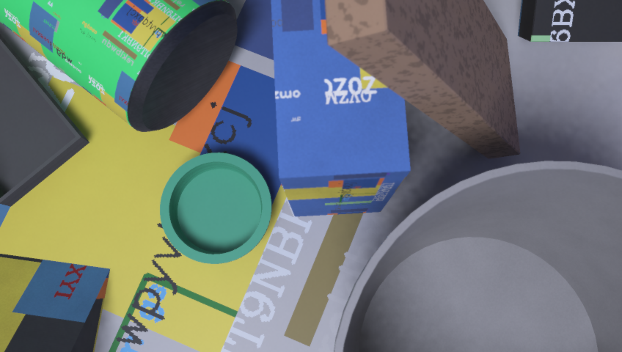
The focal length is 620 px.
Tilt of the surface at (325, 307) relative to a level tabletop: 0°
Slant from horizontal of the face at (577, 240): 82°
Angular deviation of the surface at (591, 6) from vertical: 59°
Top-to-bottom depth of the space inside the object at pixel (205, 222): 1.1 centimeters
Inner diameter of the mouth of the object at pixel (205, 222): 4.6 centimeters
